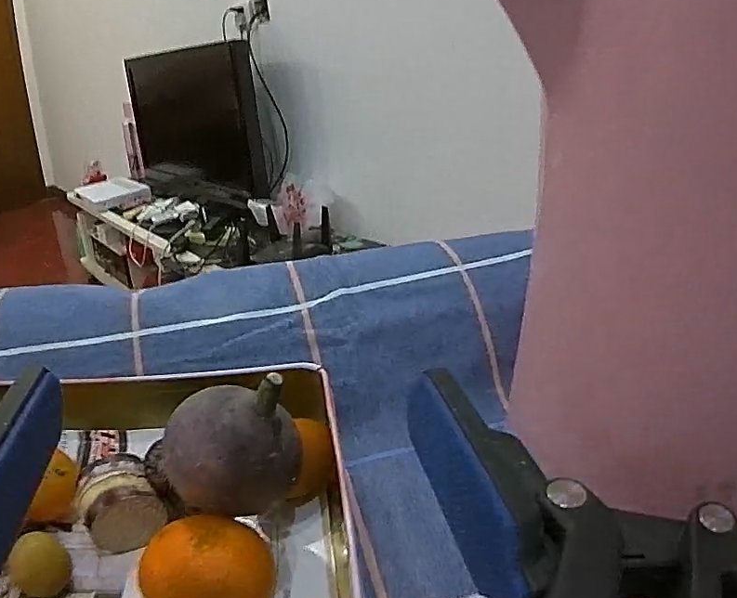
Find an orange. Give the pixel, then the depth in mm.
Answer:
(208, 575), 164 mm

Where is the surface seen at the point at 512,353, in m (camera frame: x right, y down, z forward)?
(0.079, 0.030, 0.303)

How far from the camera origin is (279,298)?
30.4 centimetres

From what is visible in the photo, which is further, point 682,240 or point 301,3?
point 301,3

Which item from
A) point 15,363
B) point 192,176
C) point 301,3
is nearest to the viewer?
point 15,363

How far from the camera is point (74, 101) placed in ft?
9.76

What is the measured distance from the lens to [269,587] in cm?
17.3

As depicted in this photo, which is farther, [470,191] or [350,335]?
[470,191]

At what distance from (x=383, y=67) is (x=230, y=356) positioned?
1.13m

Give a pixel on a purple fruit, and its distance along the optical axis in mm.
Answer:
[233, 449], 182 mm

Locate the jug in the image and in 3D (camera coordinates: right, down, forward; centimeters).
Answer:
(701,236), at (9.3, -1.3, 13.8)

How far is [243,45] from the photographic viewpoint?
4.582 ft

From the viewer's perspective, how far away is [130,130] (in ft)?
6.97

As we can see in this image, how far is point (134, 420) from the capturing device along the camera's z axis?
0.847 feet

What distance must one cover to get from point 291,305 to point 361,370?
0.05 m

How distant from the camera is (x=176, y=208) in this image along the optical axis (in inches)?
68.55

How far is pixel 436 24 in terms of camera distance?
1.11 metres

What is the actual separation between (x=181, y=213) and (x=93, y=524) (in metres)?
1.60

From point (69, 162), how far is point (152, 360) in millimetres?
3810

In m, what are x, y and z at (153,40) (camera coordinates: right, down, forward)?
(-0.836, -1.041, 2.007)
